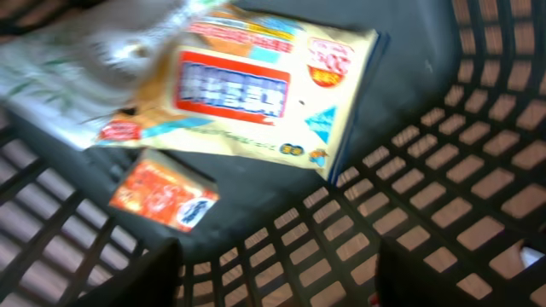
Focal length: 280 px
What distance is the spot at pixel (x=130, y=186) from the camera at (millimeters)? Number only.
217
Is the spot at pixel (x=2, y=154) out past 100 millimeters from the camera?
Yes.
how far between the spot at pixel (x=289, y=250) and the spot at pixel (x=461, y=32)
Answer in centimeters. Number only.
25
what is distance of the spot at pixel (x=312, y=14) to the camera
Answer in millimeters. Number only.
235
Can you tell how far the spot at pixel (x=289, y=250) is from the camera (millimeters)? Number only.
246
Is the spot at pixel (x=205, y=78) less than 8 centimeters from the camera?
No.
